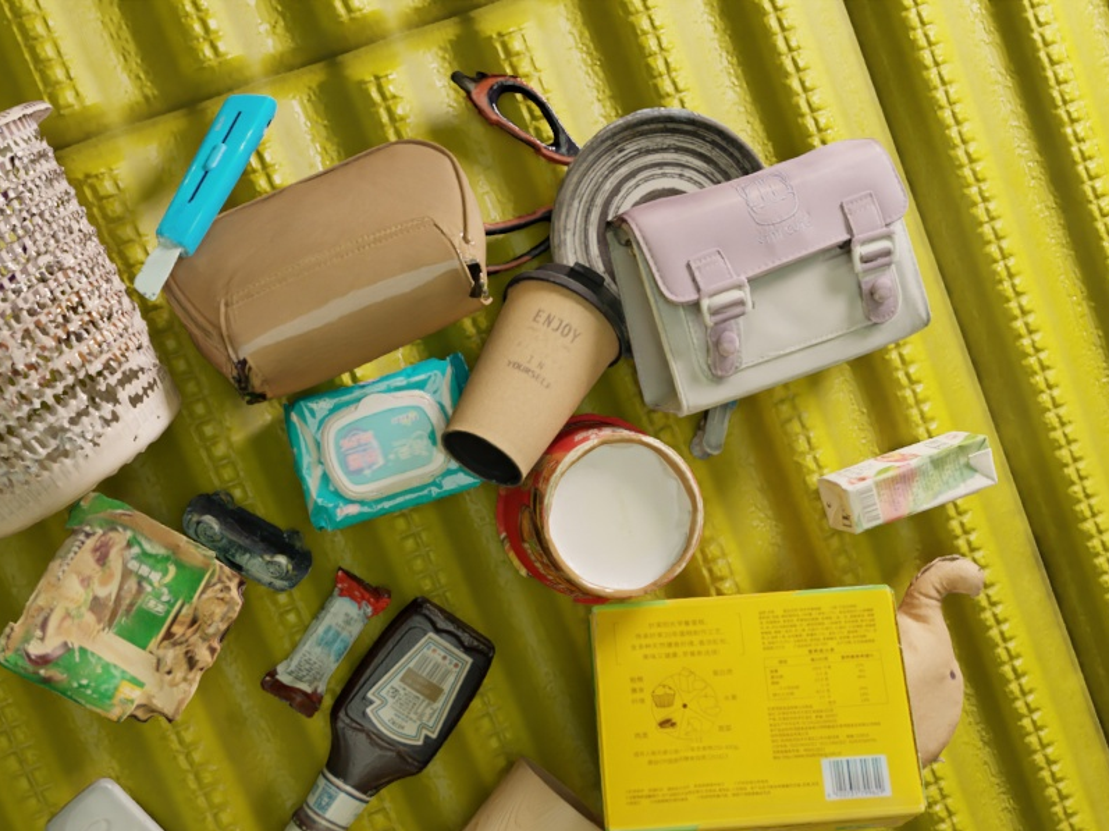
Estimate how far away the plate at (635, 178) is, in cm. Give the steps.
Opposite edges: (554, 260), (716, 121)
True size across the line of sight ≈ 15.3 cm
Apparent size = √((716 − 554)² + (260 − 121)²) = 213 px
Focal length ≈ 1280 px
Depth = focal length × true size / apparent size = 1280 × 15.3 / 213 = 91.9 cm
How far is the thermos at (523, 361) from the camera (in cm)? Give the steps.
Opposite edges: (587, 268), (493, 483)
True size across the line of sight ≈ 15.7 cm
Apparent size = √((587 − 493)² + (483 − 268)²) = 235 px
Depth = focal length × true size / apparent size = 1280 × 15.7 / 235 = 85.5 cm
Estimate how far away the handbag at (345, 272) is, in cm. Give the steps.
Opposite edges: (185, 328), (478, 204)
True size across the line of sight ≈ 20.4 cm
Apparent size = √((478 − 185)² + (328 − 204)²) = 318 px
Depth = focal length × true size / apparent size = 1280 × 20.4 / 318 = 82.1 cm
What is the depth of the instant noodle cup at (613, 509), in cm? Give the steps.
Opposite edges: (496, 508), (703, 508)
True size across the line of sight ≈ 14.2 cm
Apparent size = 703 − 496 = 207 px
Depth = focal length × true size / apparent size = 1280 × 14.2 / 207 = 87.8 cm
